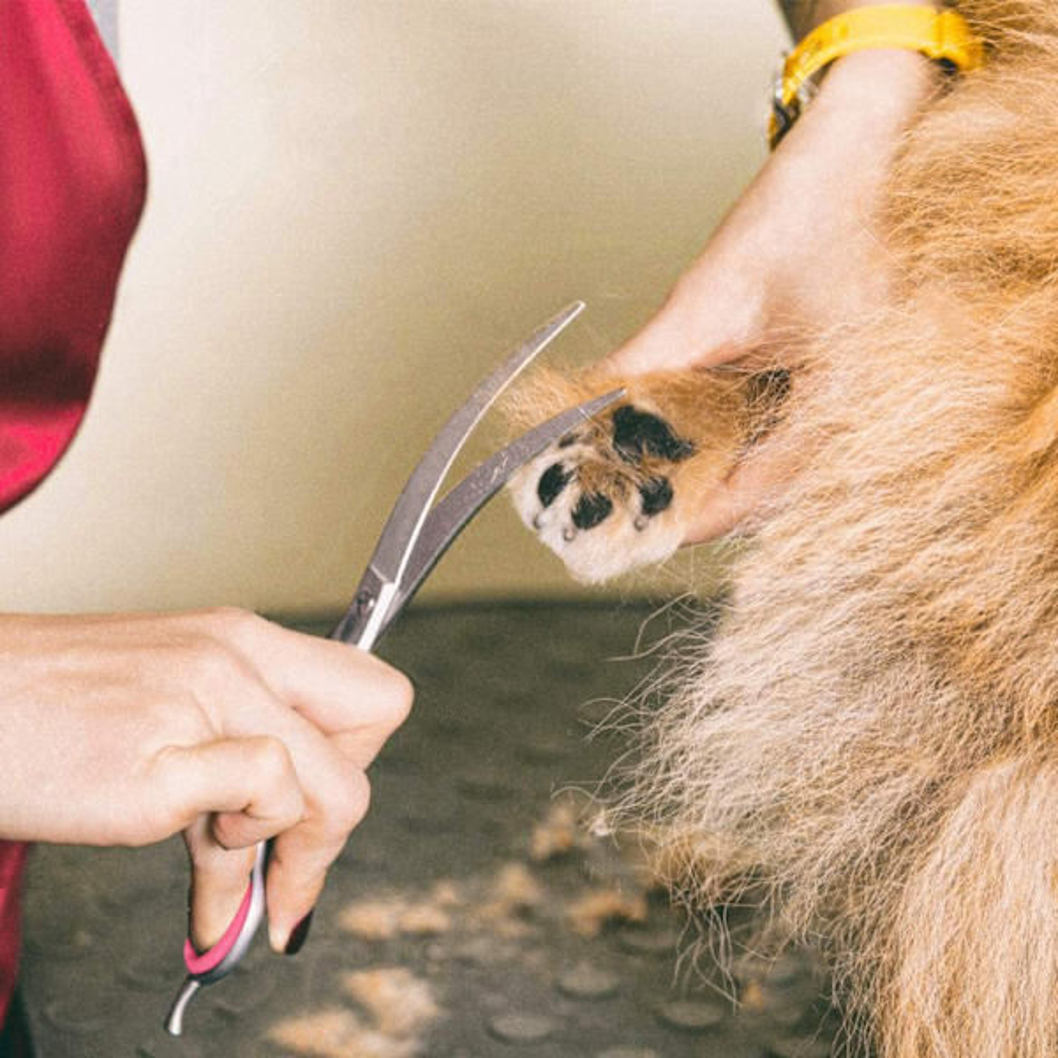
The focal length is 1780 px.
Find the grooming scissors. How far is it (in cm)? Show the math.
Pixel: (399, 582)
Edge pixels: (166, 1027), (579, 302)
Apparent size = √((579 − 166)² + (1027 − 302)²) = 834 px
True size ≈ 19.5 cm
Distance from the camera = focal length × true size / apparent size = 1780 × 19.5 / 834 = 41.6 cm
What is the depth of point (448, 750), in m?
0.61
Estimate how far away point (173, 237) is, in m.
0.61
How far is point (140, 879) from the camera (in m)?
0.55
